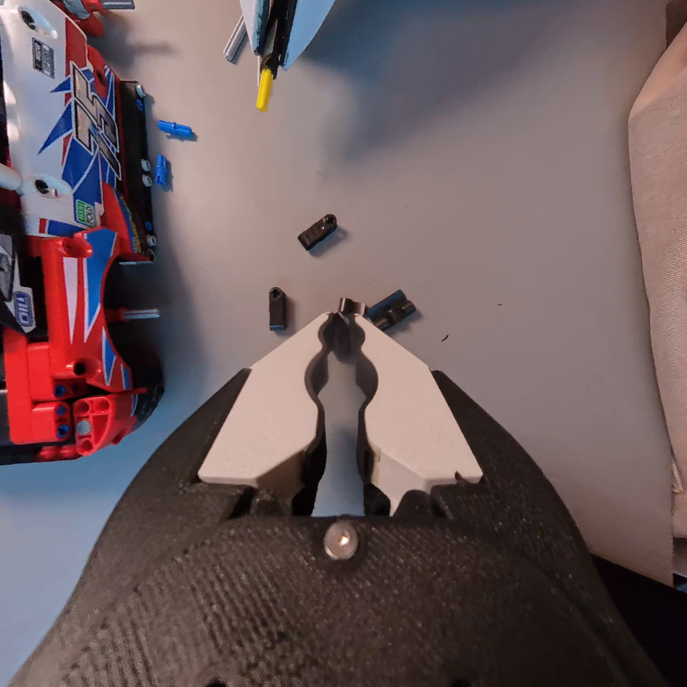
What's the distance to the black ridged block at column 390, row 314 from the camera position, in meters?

I'd say 0.159 m.

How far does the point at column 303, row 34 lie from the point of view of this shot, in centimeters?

Estimated at 12.2 cm.

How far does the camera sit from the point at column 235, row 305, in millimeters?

About 161 mm.

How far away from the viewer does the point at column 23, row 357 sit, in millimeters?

Close to 110 mm.

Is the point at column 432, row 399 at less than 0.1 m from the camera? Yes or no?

yes

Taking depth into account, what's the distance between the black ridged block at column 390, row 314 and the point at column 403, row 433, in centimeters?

About 9.4 cm.

